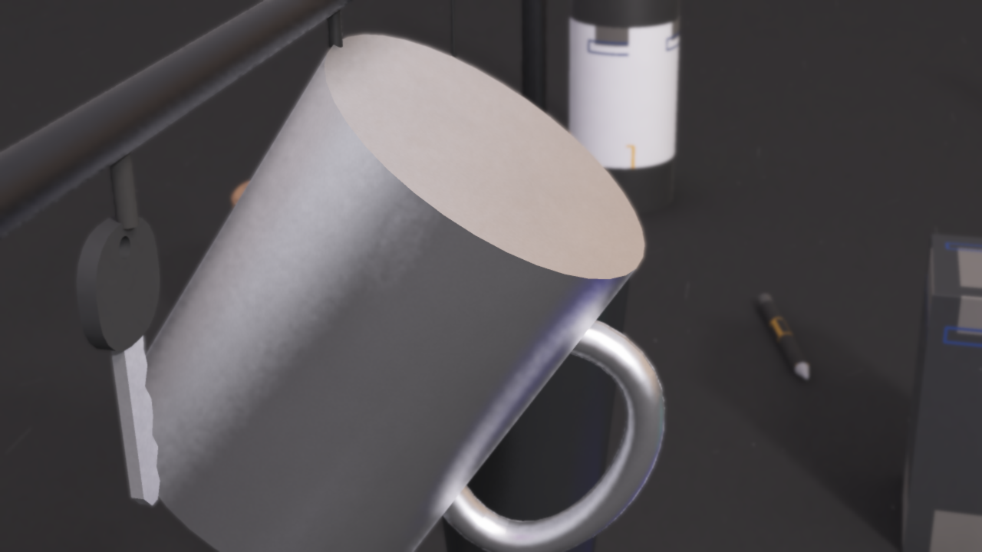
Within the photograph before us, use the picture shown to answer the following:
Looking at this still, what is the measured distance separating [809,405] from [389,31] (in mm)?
1045

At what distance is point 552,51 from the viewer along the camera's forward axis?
1.686m

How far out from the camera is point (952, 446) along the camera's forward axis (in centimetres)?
69.6

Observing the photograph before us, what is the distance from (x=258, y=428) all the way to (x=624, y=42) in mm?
838

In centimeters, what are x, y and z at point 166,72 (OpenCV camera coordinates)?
(-5.6, -3.5, 24.7)

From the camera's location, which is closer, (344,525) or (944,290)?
(344,525)

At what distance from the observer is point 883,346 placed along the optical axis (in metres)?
0.947

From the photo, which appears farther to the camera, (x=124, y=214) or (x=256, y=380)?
(x=256, y=380)

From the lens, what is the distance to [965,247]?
0.723 metres

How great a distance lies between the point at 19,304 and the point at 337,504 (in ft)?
2.470

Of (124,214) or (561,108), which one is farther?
(561,108)

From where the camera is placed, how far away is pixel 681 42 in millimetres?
1718

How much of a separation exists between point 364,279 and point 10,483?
0.558m

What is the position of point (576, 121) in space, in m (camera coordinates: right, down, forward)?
(0.070, -0.127, 1.176)

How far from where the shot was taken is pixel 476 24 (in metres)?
1.822

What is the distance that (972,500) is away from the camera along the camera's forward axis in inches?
27.74

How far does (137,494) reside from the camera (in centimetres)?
25.7
